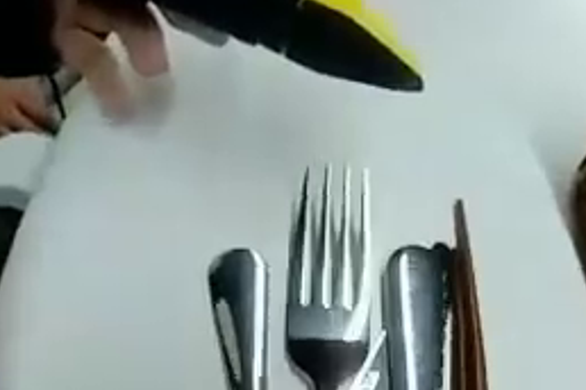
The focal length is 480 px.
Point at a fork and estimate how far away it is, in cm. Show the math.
Pixel: (330, 295)
Endpoints: (287, 309), (369, 309)
Apparent size = 369 - 287 = 82 px
Physical size ≈ 2.4 cm
Distance from the camera = focal length · physical size / apparent size = 480 · 2.4 / 82 = 14.0 cm
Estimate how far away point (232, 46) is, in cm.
22.5
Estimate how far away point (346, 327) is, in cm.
13.8
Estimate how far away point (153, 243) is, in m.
0.153
